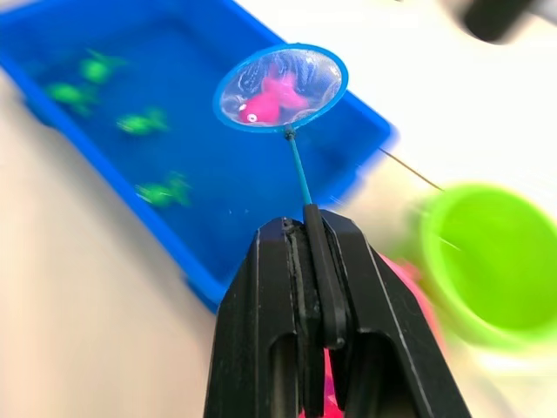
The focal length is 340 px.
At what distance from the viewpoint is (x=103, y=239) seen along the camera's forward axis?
0.869 ft

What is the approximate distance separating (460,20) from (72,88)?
49.8cm

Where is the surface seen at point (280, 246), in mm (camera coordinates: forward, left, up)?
(72, 0, -8)

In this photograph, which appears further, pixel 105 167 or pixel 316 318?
pixel 105 167

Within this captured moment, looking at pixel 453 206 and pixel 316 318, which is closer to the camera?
pixel 316 318

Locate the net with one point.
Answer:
(280, 88)

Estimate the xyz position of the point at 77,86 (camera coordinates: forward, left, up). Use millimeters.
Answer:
(310, 186, 110)

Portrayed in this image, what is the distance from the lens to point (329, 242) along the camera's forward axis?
0.247 ft

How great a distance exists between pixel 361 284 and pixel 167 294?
0.727 feet

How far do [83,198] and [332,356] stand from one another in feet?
0.896

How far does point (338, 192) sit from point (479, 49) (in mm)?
359

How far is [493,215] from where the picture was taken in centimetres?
25.0

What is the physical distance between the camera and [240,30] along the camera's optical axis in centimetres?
32.6

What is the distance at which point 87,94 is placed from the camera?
309mm

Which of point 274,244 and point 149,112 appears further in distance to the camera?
point 149,112

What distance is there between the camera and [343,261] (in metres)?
0.067

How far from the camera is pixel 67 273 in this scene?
0.252m

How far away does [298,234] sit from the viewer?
7.9cm
